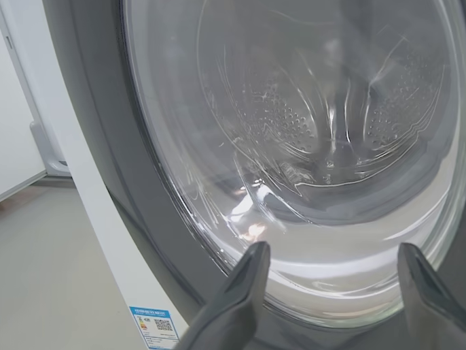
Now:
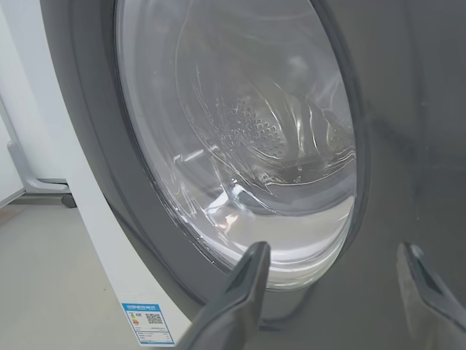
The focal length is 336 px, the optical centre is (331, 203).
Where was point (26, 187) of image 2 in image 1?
[47, 169]
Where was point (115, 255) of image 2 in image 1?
[124, 255]
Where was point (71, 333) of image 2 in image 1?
[78, 330]
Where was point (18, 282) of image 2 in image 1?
[30, 269]
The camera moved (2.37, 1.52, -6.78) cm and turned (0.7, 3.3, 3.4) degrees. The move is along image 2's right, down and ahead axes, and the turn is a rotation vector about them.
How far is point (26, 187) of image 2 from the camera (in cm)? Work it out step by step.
Same point in image 1: (47, 169)
Lens distortion: too large to triangulate
Depth by eye ≈ 105.2 cm
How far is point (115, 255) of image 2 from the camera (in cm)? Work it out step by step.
Same point in image 1: (124, 255)
Lens distortion: small
With the camera's turn undone = (124, 255) rotated by (-0.7, -3.3, -3.4) degrees = (100, 275)
Parallax in y = 275 - 255 = 20 px
Pixels from centre = 275 - 203 = 72 px
Depth = (focal length · move down - pixels from centre · move ahead) / parallax = (336 · 1.52 - 72 · (-6.78)) / 20 = (510.72 - (-488.16)) / 20 = 998.88 / 20 = 49.9 cm
